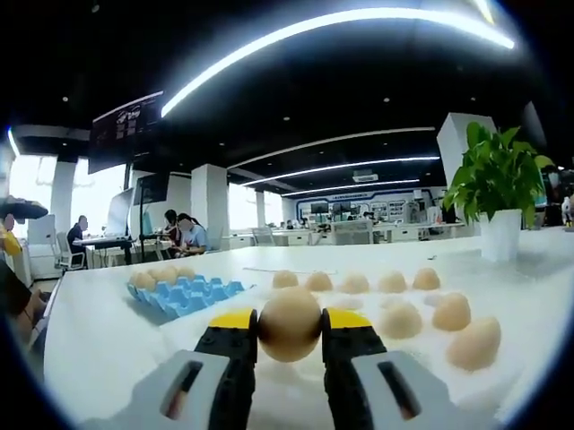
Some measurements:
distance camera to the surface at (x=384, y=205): 501.8 centimeters
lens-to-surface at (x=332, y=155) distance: 458.3 centimeters
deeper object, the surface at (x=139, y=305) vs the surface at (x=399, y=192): the surface at (x=399, y=192)
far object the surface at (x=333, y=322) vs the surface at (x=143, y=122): the surface at (x=143, y=122)
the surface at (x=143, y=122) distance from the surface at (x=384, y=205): 560.2 centimeters
